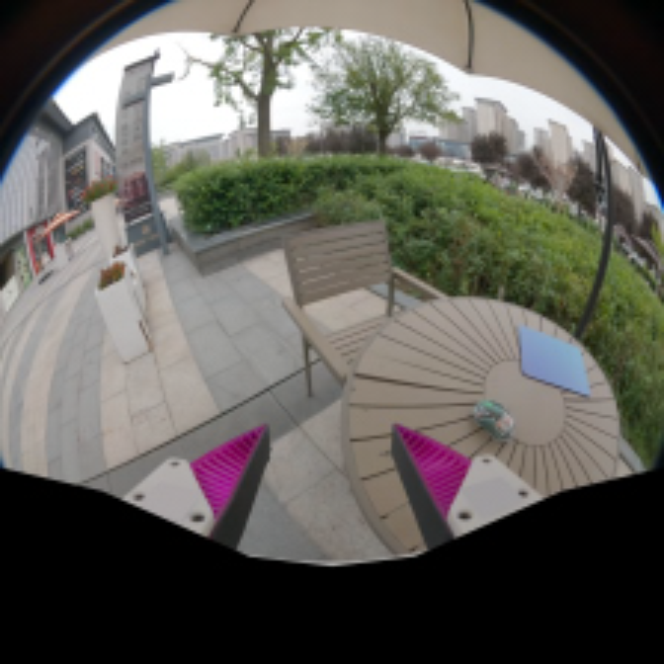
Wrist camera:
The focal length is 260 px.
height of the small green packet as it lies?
Approx. 0.028 meters
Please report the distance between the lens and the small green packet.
Approx. 0.391 meters
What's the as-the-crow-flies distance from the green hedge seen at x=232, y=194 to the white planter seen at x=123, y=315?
Approx. 1.898 meters
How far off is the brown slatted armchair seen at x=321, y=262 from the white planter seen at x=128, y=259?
Approx. 2.256 meters
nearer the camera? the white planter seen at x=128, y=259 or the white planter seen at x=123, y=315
The white planter seen at x=123, y=315
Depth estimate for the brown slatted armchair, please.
Approx. 1.031 meters
